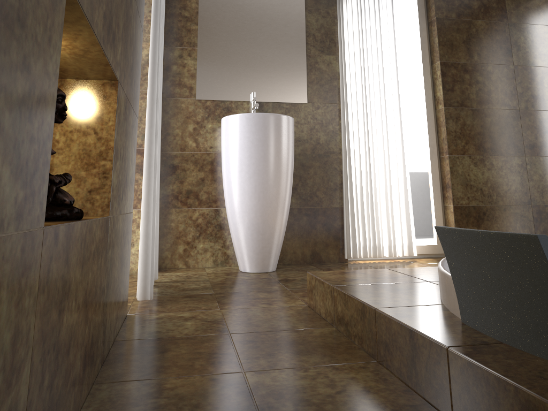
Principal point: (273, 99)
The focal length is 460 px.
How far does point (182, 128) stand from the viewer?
3.03 metres

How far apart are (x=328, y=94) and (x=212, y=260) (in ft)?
4.44

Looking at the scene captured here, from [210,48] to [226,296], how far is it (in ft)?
5.61

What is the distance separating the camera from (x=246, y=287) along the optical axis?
217 centimetres

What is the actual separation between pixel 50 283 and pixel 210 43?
2621 millimetres

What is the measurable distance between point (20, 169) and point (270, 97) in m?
2.68

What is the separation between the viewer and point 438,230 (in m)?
1.05

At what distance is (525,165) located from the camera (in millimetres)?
3460

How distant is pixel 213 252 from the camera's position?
2.90 meters

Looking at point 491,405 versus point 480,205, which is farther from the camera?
point 480,205

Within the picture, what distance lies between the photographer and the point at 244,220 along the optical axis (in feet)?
8.60

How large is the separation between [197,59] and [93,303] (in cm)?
227

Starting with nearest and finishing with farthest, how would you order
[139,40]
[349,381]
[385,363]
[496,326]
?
[496,326]
[349,381]
[385,363]
[139,40]

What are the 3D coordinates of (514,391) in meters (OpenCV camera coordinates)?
(0.35, 0.43, 0.68)

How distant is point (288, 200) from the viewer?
274 cm

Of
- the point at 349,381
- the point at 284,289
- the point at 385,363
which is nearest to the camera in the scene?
the point at 349,381

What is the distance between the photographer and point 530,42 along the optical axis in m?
3.71

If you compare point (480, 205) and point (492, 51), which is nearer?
point (480, 205)

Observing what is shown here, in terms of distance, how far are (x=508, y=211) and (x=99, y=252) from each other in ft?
10.3

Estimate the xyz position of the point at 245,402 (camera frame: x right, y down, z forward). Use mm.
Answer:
(-57, 603, 920)

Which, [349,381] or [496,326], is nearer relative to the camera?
[496,326]

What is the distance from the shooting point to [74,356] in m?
0.82

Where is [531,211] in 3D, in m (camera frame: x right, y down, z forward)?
(1.89, 0.82, 3.39)
